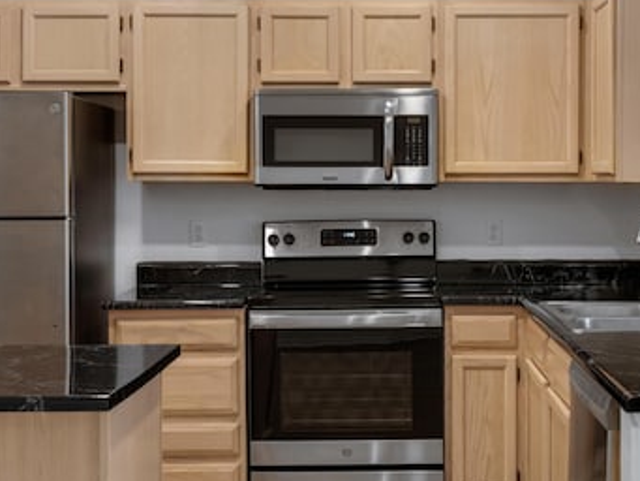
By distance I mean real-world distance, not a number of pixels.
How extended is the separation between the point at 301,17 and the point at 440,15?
577mm

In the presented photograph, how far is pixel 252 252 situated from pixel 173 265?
14.2 inches

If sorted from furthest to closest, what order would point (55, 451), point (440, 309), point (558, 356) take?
1. point (440, 309)
2. point (558, 356)
3. point (55, 451)

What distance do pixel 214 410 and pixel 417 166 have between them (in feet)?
4.13

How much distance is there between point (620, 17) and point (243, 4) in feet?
4.92

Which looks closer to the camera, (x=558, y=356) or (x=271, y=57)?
(x=558, y=356)

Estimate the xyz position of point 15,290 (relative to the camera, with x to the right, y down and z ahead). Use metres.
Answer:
(-1.14, 0.18, 3.33)

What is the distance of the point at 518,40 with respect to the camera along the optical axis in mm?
3542

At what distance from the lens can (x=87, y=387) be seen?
1740 mm

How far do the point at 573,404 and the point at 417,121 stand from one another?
1493mm

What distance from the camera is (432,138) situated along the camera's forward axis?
3514 millimetres

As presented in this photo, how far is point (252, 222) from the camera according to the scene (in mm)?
3996

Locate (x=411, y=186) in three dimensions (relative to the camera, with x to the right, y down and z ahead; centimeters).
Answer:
(38, -22, 356)

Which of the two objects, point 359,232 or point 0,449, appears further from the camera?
point 359,232

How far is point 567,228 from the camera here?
392cm

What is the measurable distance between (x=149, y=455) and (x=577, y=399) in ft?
3.65

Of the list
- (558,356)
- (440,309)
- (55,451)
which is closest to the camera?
(55,451)

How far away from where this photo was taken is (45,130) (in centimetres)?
328

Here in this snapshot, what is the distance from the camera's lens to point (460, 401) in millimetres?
3434

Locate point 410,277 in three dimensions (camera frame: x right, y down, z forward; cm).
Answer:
(41, 16, 392)

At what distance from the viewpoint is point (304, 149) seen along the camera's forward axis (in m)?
3.55

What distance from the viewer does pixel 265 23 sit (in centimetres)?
358

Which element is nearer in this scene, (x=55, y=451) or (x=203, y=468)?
(x=55, y=451)
